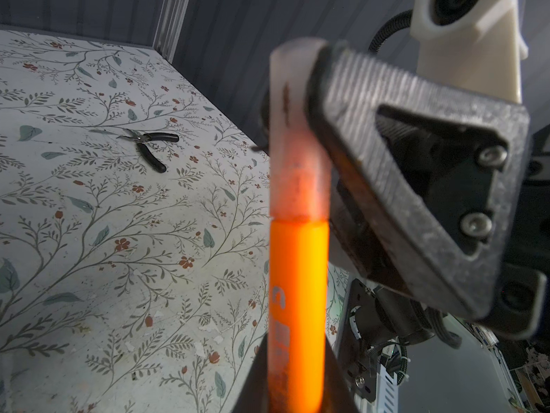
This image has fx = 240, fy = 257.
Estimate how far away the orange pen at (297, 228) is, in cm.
5.8
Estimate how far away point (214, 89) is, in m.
0.675
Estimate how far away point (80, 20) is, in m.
0.483
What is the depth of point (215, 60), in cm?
64.0
